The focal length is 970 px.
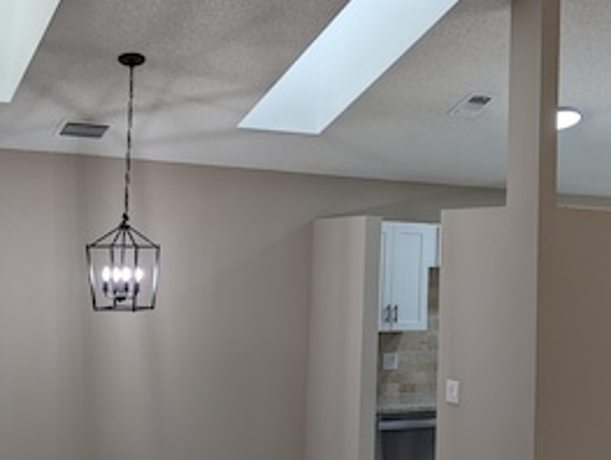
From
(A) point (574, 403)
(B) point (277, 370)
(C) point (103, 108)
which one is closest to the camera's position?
(A) point (574, 403)

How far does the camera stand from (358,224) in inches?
236

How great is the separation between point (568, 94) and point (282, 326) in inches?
94.8

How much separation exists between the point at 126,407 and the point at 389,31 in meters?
2.78

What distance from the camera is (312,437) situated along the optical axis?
253 inches

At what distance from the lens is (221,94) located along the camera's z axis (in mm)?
5307

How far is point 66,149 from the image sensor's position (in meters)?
5.97

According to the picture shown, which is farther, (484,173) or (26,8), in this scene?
(484,173)

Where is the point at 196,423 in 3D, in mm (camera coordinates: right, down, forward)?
(-658, 1207, 6247)

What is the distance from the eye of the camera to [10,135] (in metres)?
5.69

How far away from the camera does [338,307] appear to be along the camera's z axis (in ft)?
20.3

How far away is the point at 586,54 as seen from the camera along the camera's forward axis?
5104 mm

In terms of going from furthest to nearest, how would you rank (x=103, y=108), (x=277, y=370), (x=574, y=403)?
1. (x=277, y=370)
2. (x=103, y=108)
3. (x=574, y=403)

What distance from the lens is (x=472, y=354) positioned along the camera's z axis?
4.82 meters

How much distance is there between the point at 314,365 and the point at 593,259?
97.4 inches

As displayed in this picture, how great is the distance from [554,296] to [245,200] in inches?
102

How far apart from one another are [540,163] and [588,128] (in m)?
2.02

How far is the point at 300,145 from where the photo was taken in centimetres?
612

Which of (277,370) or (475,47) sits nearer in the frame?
(475,47)

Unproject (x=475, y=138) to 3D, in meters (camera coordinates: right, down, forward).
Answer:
(1.10, -0.59, 6.15)

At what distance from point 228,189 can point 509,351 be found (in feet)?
8.22

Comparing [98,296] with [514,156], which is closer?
[514,156]

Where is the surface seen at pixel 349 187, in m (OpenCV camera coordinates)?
(0.32, -0.30, 6.77)
